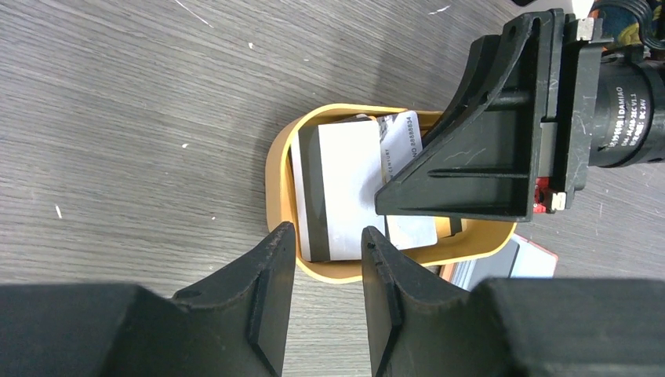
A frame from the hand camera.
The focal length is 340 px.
- Range to point 256,162?
- Point 256,162 sits about 0.213 m away.
- Please tell me the depth of point 435,49 as seen from the camera.
- 0.269 m.
- Can you tell how far point 398,232 is from the camera?
- Roughly 0.209 m from the viewpoint.
